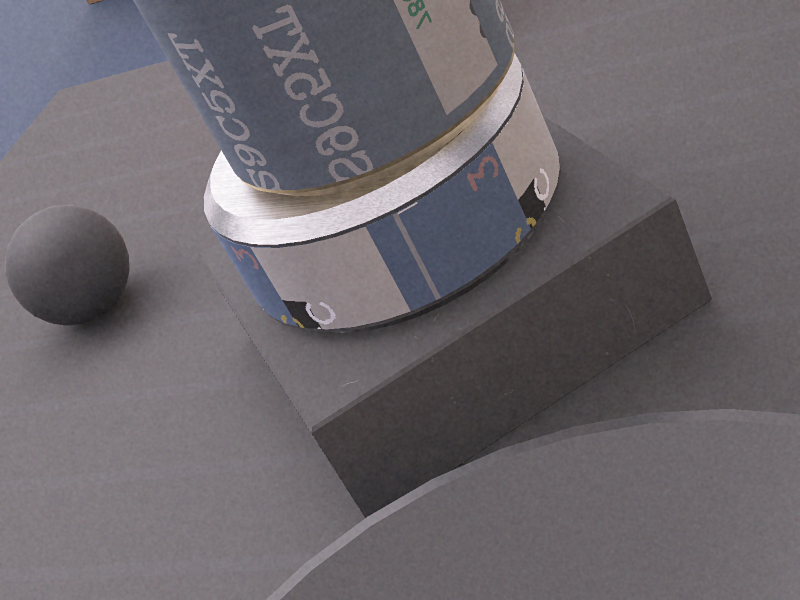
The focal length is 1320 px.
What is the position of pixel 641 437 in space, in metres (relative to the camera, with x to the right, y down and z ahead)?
(0.048, 0.027, 0.260)

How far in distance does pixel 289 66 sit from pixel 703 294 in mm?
116

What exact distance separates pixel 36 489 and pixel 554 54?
0.222 meters

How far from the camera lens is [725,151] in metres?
0.365

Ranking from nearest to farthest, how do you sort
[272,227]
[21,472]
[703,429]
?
[703,429], [272,227], [21,472]

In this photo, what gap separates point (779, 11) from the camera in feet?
1.350

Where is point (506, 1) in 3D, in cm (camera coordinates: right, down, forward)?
(4.1, -11.4, 50.1)

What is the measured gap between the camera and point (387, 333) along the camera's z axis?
306 millimetres

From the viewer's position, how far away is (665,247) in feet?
1.005

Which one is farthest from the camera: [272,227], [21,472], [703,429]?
[21,472]

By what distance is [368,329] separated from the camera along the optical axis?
30.9 cm

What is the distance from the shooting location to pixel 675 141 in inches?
14.93

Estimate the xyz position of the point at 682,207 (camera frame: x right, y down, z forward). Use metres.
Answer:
(0.076, -0.025, 0.353)

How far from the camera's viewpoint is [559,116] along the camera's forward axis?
16.45 inches

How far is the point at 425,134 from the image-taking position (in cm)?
28.2

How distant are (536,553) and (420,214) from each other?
77mm

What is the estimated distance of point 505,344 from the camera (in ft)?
0.986

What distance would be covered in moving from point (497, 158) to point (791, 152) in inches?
3.99

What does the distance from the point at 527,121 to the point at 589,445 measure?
82 millimetres

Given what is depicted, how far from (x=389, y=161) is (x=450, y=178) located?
0.014 meters

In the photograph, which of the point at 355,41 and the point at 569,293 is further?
the point at 569,293

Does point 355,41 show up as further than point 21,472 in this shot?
No

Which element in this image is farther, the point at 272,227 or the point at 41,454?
the point at 41,454
